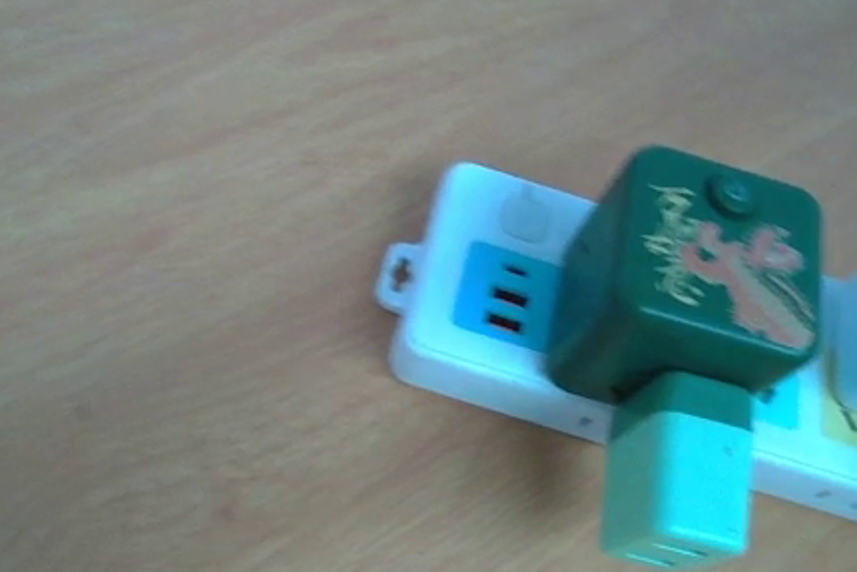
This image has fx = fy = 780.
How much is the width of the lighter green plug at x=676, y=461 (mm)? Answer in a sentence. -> To grasp the lighter green plug at x=676, y=461, the gripper must open about 39 mm.
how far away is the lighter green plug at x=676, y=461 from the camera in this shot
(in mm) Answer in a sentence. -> The distance from the camera to the lighter green plug at x=676, y=461 is 196 mm.
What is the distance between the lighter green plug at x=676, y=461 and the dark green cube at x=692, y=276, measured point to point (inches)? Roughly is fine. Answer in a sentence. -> distance from the lighter green plug at x=676, y=461 to the dark green cube at x=692, y=276 is roughly 2 in
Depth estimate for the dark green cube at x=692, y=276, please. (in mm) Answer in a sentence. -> The estimated depth of the dark green cube at x=692, y=276 from the camera is 197 mm.
